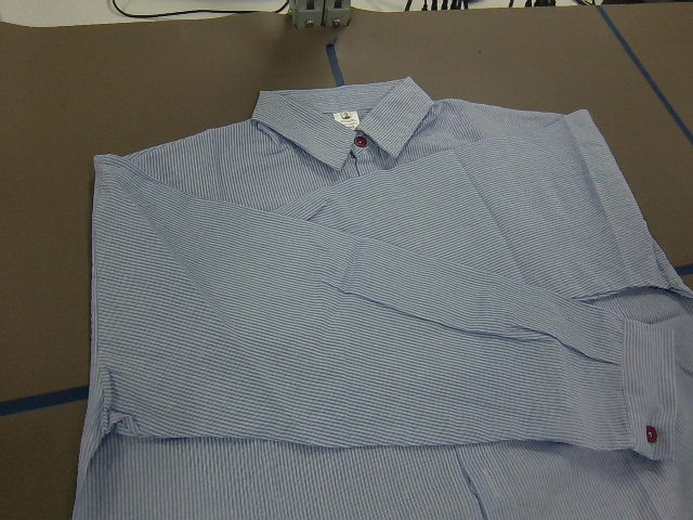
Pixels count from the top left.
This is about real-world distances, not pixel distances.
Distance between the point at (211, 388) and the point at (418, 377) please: 15.7 centimeters
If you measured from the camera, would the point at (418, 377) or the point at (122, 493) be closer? the point at (122, 493)
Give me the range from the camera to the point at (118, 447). 34.4 centimeters
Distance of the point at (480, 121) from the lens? 54.5 centimeters
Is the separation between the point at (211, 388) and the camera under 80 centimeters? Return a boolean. true
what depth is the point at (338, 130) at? 50.2 centimeters
